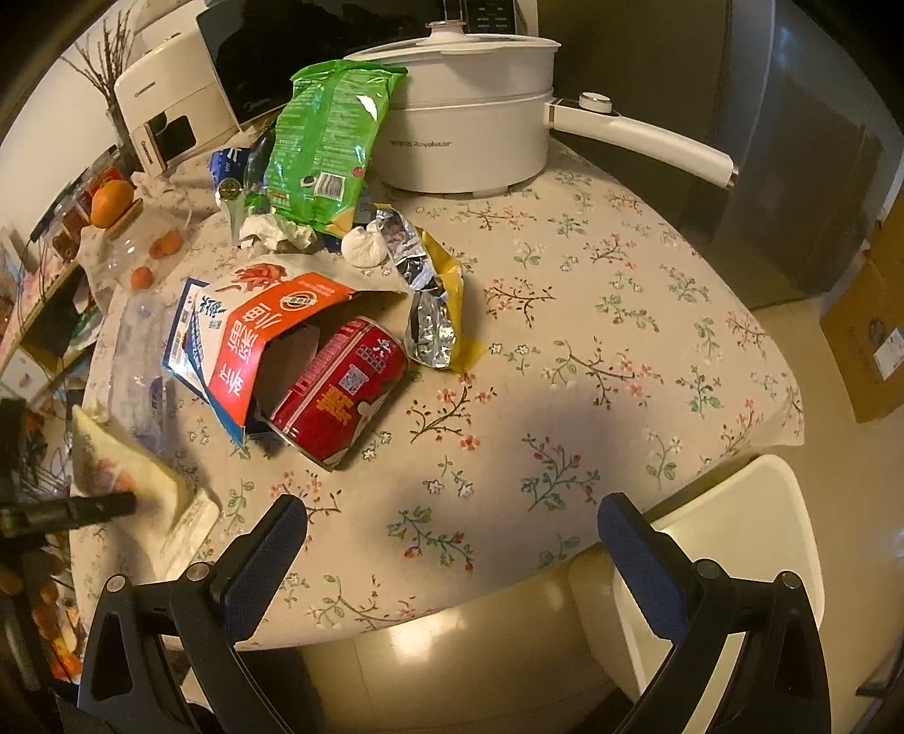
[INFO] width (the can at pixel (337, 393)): 4.8 centimeters.
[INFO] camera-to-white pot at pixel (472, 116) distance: 23.7 centimeters.
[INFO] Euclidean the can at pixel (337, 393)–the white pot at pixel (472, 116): 26.9 centimeters.
